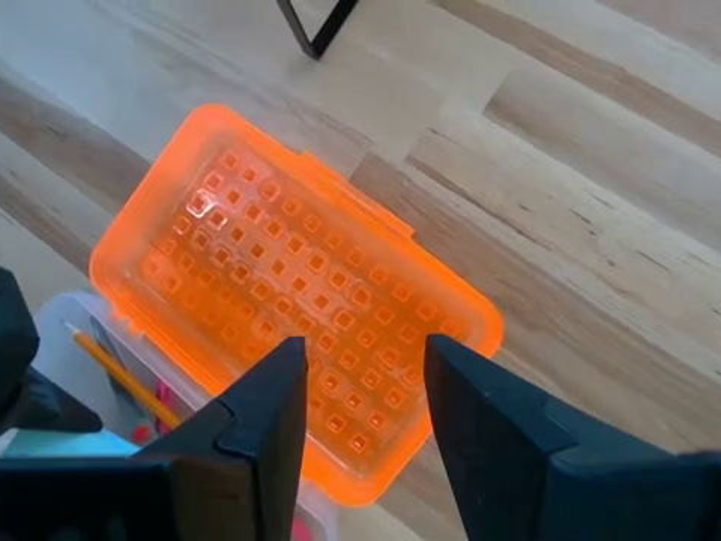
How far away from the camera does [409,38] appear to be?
0.296m

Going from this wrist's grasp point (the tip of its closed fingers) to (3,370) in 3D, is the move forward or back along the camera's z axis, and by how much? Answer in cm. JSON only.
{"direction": "forward", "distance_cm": 6.5}

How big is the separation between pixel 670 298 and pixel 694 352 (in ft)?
0.102

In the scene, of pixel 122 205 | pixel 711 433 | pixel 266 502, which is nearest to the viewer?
pixel 266 502

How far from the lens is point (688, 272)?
276mm

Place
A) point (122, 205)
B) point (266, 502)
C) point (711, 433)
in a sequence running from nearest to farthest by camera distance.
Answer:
1. point (266, 502)
2. point (711, 433)
3. point (122, 205)

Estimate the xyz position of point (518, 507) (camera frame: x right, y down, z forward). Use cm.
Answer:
(2.1, 3.2, 6.7)

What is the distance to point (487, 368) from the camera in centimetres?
8.8

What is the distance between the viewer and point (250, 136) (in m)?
0.298

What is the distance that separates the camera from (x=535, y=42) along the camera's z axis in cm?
28.9

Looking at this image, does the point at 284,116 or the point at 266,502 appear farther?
the point at 284,116

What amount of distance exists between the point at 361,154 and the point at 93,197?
0.607ft

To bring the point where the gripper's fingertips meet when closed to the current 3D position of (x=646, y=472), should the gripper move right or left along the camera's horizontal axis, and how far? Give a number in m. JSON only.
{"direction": "right", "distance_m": 0.023}

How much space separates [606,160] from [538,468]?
0.862ft

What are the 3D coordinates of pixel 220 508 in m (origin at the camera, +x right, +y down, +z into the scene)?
(-0.013, 0.022, 0.044)

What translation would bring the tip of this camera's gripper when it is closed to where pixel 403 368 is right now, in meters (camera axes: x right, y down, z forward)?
(0.022, 0.038, 0.176)

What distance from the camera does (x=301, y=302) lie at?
0.960ft

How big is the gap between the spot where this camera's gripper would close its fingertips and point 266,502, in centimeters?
4.9

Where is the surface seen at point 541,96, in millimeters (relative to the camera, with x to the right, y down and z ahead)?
(103, -100, 287)

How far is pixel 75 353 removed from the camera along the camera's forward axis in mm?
295

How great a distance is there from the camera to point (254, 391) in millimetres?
75

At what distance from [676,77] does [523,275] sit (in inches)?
5.39

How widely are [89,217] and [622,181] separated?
333 millimetres

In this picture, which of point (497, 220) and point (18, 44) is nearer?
point (497, 220)

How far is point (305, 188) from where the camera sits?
0.294 meters

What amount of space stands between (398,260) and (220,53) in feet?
0.587

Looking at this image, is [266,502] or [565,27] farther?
[565,27]
